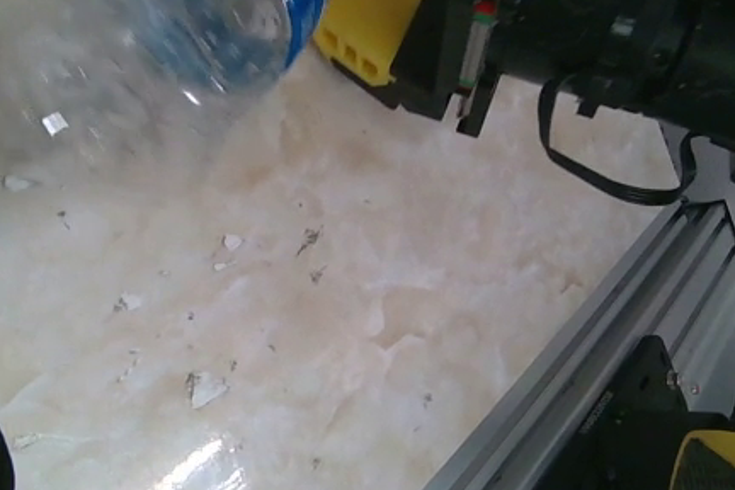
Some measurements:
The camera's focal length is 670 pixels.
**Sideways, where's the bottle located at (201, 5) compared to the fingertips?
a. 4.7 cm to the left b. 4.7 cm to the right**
a

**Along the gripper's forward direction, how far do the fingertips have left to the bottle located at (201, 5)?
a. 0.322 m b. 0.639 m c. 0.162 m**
c

